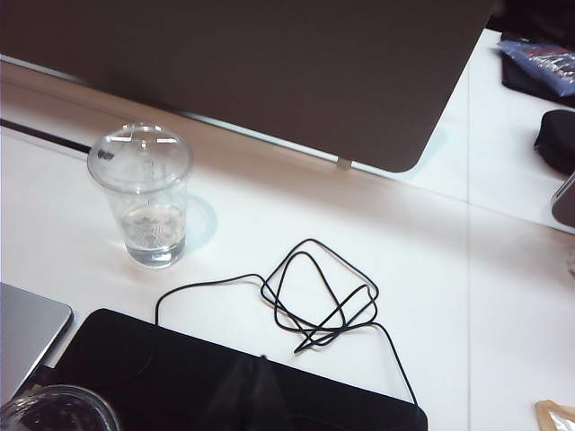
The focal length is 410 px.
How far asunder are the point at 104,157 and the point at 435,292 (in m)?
0.41

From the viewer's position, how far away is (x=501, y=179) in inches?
27.17

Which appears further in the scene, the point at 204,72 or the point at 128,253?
the point at 204,72

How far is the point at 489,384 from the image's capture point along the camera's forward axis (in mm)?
447

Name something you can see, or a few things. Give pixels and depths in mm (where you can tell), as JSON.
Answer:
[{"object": "partition", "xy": [269, 72], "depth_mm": 548}, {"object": "taller clear cup", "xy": [144, 193]}]

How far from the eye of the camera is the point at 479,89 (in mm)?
886

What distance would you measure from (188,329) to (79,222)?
20.6 centimetres

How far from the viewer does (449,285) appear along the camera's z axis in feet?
1.73

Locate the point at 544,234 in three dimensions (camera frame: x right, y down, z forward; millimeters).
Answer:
(378, 31, 616)

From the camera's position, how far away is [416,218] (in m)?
0.60

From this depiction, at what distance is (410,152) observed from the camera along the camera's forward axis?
0.58 metres

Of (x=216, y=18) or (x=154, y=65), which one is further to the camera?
(x=154, y=65)

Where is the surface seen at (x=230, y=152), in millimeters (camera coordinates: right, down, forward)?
(-98, -97, 640)

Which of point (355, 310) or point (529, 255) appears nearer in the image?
point (355, 310)

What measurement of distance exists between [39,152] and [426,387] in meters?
0.59

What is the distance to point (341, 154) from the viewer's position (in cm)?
62.2

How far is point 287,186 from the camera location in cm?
60.7

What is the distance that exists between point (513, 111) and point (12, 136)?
90.0cm
